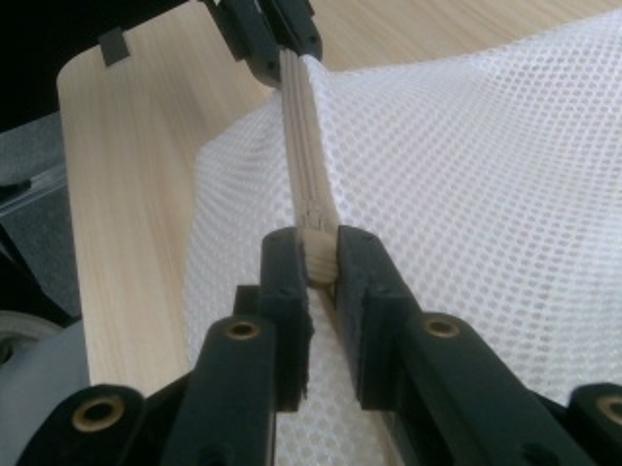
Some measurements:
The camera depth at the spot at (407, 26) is 26.4cm.
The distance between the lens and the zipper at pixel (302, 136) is 14.0cm.
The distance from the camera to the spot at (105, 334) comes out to 19.6cm.
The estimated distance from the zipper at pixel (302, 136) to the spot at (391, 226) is 4.3cm.
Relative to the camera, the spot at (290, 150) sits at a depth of 14.0cm.
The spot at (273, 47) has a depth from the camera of 15.6cm.
